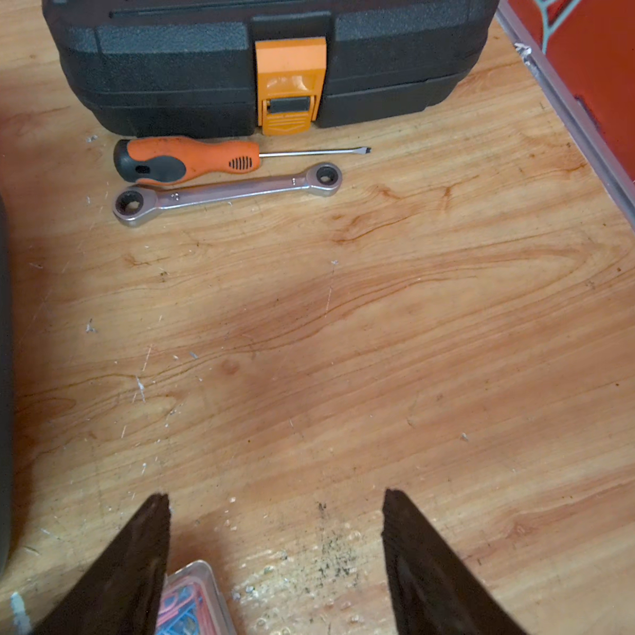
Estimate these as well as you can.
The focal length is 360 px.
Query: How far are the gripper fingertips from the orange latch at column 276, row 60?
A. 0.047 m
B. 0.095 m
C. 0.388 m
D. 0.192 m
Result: D. 0.192 m
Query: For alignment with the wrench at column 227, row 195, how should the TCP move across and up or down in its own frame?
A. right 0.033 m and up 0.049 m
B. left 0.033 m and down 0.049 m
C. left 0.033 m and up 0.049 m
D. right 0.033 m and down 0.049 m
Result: C. left 0.033 m and up 0.049 m
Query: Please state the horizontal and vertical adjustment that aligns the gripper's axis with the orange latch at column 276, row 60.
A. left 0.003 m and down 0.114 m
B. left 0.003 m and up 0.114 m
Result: B. left 0.003 m and up 0.114 m
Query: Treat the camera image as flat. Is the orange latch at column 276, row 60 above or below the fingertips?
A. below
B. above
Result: B. above
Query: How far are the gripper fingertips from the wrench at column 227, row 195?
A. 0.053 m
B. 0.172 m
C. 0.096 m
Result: B. 0.172 m
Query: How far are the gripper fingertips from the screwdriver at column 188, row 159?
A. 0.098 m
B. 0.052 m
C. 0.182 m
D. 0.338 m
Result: C. 0.182 m
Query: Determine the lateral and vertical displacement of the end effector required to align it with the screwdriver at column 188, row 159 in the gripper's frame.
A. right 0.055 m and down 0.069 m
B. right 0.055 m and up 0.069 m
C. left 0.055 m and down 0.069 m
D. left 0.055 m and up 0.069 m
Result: D. left 0.055 m and up 0.069 m
